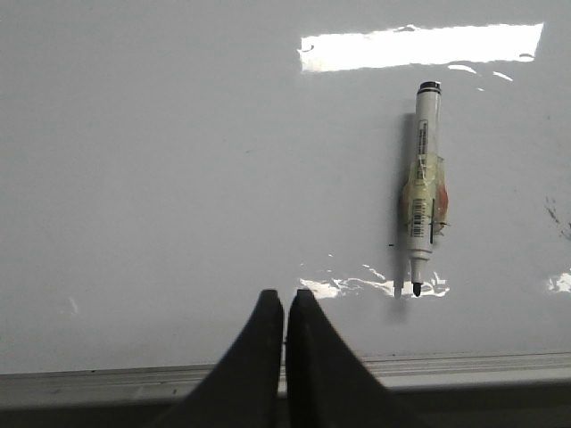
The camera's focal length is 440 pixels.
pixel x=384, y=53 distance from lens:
31.7 centimeters.
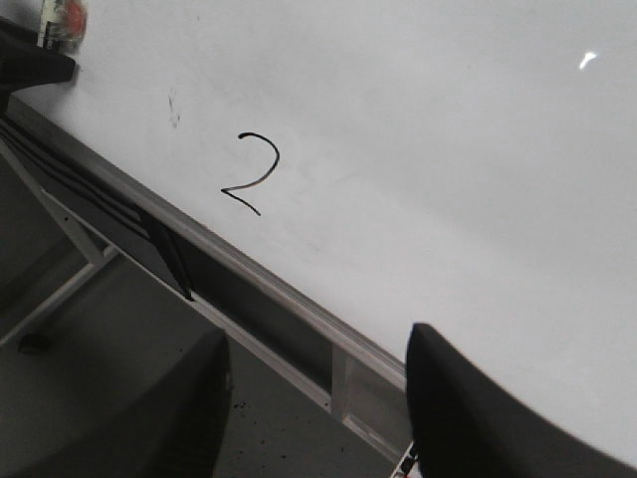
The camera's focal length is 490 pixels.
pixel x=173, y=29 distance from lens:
36.7 centimeters.
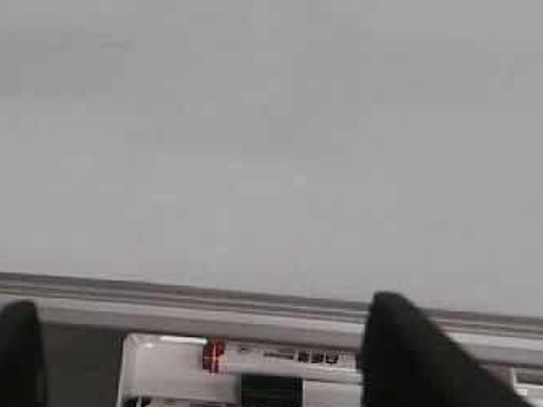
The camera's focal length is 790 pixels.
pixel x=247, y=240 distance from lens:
27.5 centimeters.
